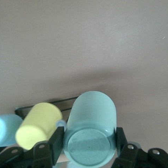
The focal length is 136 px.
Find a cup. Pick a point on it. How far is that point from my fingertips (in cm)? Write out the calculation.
Where the fingertips would meet: pixel (91, 133), depth ≈ 16.4 cm
Cup: pixel (92, 119), depth ≈ 14.0 cm
Ahead = object depth − fingertip depth = 14.0 − 16.4 = -2.4 cm
Right of the fingertips ≈ 0.3 cm
Down from the fingertips ≈ -2.4 cm
Total distance = √(ahead² + right² + down²) = √((-2.4)² + 0.3² + (-2.4)²) = 3.4 cm
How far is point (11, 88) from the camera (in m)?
0.395
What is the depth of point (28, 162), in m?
0.102
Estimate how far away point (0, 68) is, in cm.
38.3
